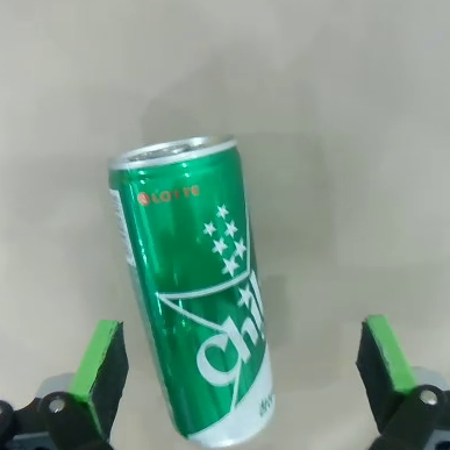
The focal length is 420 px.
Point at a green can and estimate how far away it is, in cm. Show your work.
Pixel: (191, 279)
Opposite edges: (140, 304), (258, 282)
Apparent span = √((258 - 140)² + (304 - 282)²) = 120 px
True span ≈ 4.7 cm
Distance = focal length × true span / apparent span = 420 × 4.7 / 120 = 16.4 cm
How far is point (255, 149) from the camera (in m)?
0.180
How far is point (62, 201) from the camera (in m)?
0.192
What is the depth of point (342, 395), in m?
0.217
